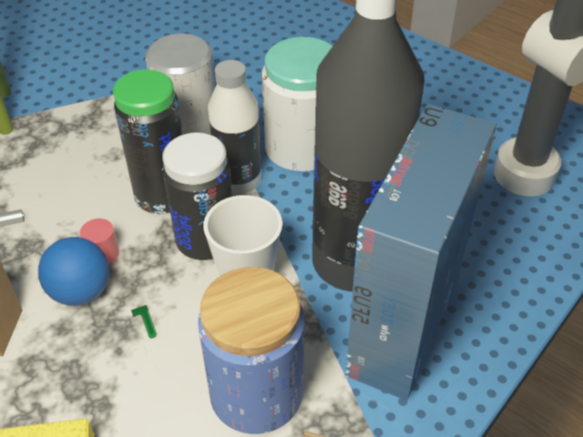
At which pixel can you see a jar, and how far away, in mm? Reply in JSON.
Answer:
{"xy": [252, 349], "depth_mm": 567}

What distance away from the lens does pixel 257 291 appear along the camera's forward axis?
598 mm

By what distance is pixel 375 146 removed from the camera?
62.4 centimetres

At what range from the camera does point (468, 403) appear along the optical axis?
684mm

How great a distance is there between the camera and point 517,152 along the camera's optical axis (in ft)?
2.75

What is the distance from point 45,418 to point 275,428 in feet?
0.67

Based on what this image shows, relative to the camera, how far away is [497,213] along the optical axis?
2.751 ft

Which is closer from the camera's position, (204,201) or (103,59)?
(204,201)

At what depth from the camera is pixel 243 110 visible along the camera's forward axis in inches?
30.73

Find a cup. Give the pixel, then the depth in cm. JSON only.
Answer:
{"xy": [243, 233], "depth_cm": 76.6}

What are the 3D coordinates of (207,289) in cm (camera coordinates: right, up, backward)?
(-6.6, -5.6, -60.0)

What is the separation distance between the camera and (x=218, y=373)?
60.2 centimetres

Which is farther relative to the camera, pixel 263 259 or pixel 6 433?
pixel 263 259

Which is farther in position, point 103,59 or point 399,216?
point 103,59

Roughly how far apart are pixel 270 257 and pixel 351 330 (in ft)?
0.38

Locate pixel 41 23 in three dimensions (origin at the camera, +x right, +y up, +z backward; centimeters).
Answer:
(-35.4, 27.6, -109.0)

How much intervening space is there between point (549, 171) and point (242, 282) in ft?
1.33

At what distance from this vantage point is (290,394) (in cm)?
63.4

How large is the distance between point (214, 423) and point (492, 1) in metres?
2.06
